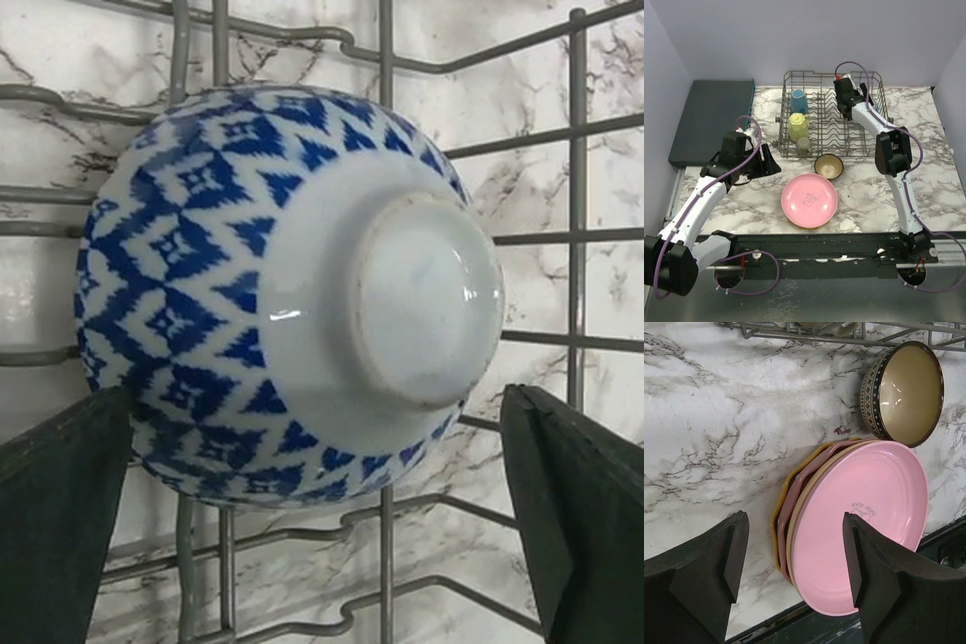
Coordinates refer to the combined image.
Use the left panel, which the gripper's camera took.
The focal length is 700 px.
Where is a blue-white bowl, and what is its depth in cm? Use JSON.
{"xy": [289, 290], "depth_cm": 12.8}
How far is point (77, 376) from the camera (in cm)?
17.4
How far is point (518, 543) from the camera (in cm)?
28.9
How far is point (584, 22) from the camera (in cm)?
18.8
